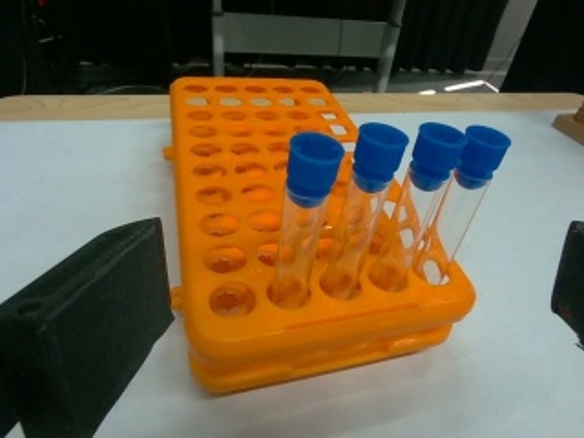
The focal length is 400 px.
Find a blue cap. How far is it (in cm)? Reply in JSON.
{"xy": [316, 156], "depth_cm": 12.0}
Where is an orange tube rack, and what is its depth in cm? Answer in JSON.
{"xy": [261, 344], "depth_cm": 14.6}
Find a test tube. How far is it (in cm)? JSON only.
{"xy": [384, 141], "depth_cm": 12.4}
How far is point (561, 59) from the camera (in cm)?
126.4
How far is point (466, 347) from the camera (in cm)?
21.1
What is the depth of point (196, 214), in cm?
19.0
